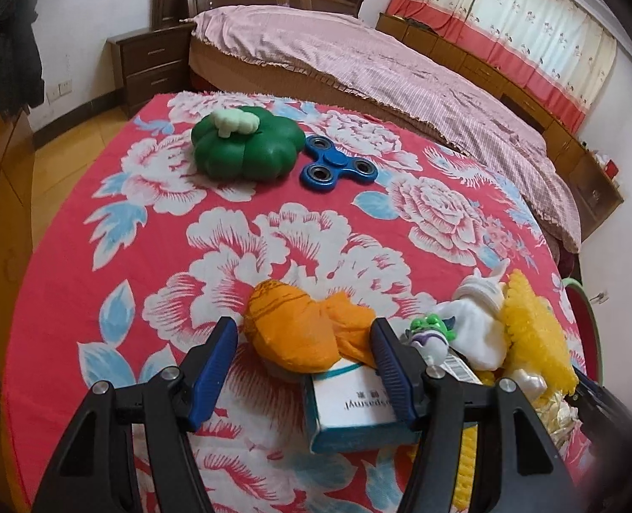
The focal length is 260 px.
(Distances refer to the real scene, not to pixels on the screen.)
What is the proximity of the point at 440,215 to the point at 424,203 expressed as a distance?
19mm

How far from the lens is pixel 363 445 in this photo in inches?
3.06

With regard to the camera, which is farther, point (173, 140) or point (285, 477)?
point (173, 140)

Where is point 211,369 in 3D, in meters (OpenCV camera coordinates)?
(-0.037, 0.040, 0.081)

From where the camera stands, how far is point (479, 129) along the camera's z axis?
582 mm

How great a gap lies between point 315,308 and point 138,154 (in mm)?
205

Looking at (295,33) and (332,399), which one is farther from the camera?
(295,33)

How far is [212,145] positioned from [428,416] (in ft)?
0.639

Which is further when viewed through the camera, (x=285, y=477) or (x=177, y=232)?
(x=177, y=232)

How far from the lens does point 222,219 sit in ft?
0.529

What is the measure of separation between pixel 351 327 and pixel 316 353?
0.087 feet

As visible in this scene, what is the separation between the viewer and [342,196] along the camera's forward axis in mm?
199

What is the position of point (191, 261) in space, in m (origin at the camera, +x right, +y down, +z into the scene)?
(-0.073, 0.003, 0.140)

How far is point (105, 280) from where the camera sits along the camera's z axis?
0.117 metres

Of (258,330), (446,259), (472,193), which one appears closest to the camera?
(258,330)

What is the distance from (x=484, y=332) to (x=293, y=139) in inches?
7.68

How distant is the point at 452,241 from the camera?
20.5cm

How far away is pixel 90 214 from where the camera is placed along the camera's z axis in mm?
136

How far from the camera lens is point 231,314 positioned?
13.0 cm

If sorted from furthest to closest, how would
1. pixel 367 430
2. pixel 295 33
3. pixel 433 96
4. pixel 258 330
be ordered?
1. pixel 295 33
2. pixel 433 96
3. pixel 258 330
4. pixel 367 430

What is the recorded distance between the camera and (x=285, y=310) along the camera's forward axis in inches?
3.90

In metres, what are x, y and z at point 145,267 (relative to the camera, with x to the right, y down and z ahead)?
(-0.101, 0.006, 0.130)

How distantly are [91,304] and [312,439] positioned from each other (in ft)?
0.452
